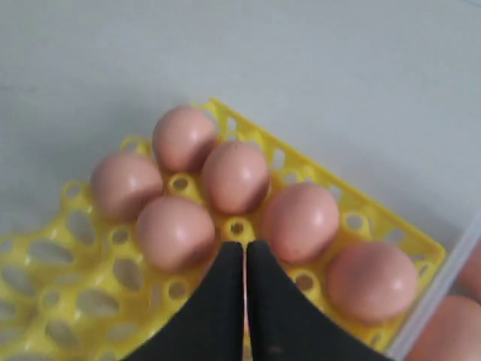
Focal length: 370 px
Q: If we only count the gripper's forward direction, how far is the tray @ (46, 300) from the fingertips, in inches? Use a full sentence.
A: Along where the gripper points, the separation between its tips and the tray @ (46, 300) is 2.3 inches.
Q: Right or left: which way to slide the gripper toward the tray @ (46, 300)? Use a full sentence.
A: For alignment with the tray @ (46, 300), the direction of travel is left.
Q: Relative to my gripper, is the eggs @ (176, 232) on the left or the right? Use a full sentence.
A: In the photo, the eggs @ (176, 232) is found to the left of the gripper.
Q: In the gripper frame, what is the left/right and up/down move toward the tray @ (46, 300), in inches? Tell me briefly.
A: It's 4.0 inches to the left and 2.4 inches down.
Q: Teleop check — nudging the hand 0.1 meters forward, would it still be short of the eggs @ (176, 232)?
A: nope
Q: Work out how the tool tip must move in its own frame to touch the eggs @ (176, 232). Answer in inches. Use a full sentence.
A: Move the gripper 1.3 inches to the left, 0.8 inches down and 2.3 inches forward.
